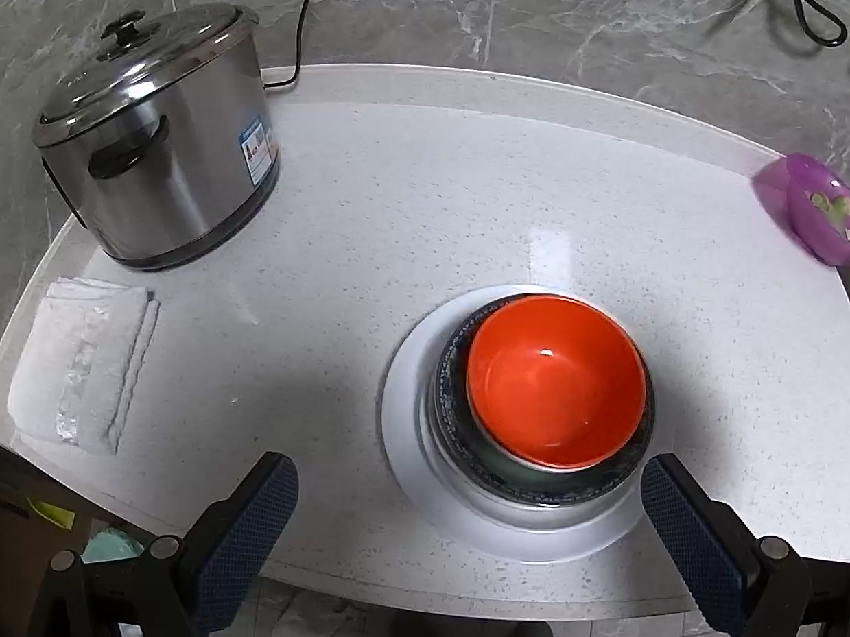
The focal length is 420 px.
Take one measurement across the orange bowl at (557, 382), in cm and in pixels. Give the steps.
True size ≈ 10.4 cm
Edges: (472, 340), (638, 423)
Size in pixels = √((638 − 472)² + (423 − 340)²) = 186 px
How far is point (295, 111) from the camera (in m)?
0.497
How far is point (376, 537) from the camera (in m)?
0.246
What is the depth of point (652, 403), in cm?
24.6
